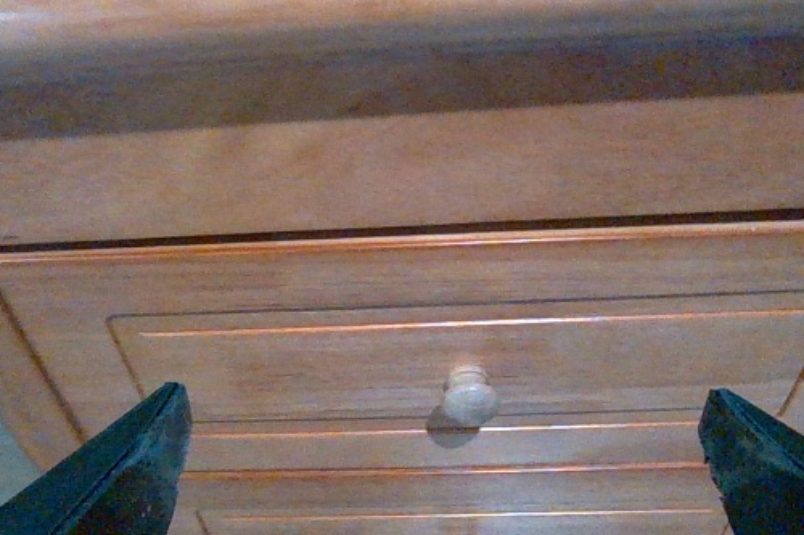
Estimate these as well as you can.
Query: What about the small round knob seen at (471, 399), within 3 in of the jaw tips?
Result: nope
